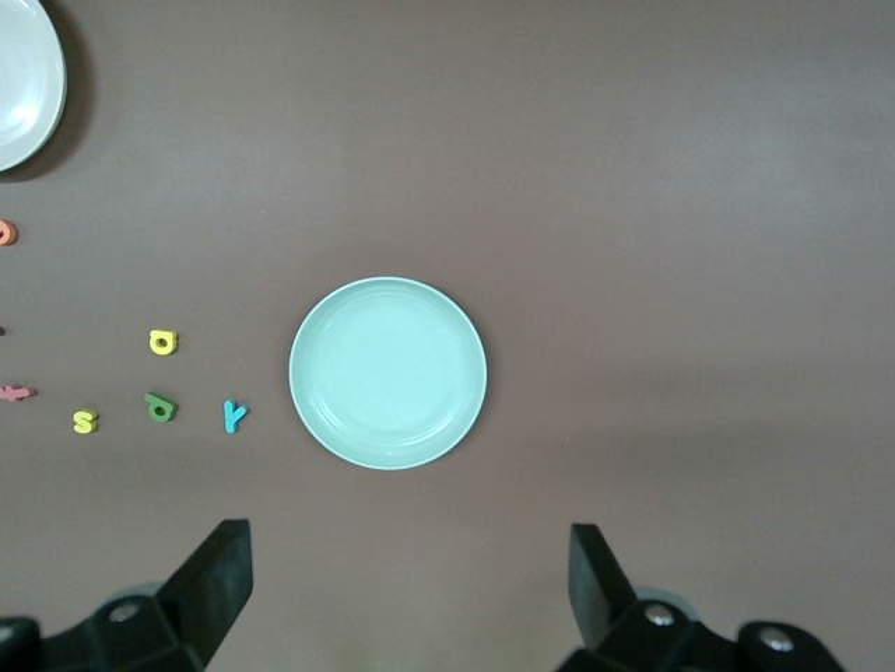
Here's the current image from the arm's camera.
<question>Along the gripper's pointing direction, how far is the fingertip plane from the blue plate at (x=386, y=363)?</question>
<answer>15.8 inches ahead.</answer>
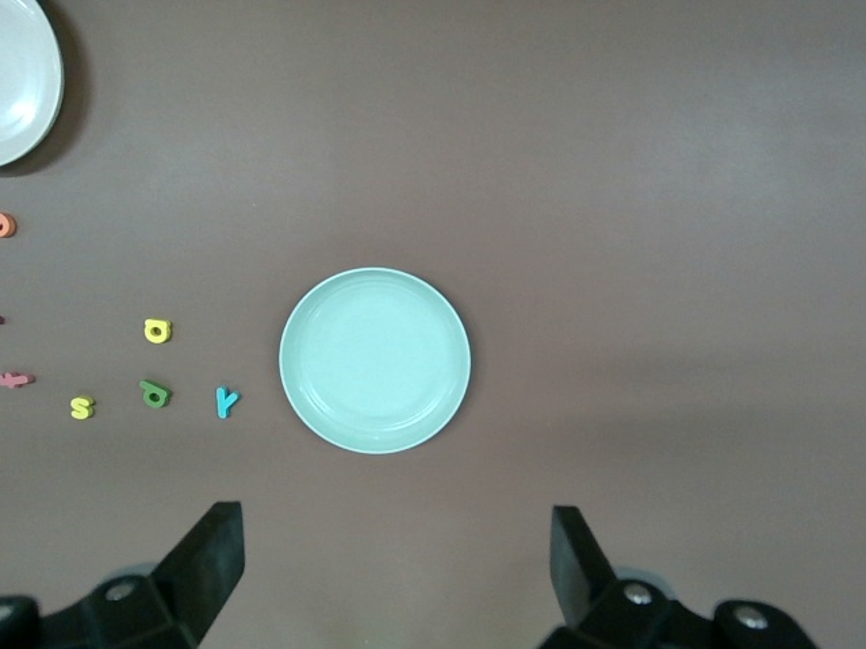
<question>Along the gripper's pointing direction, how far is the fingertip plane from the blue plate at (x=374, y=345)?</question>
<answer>15.8 inches ahead.</answer>
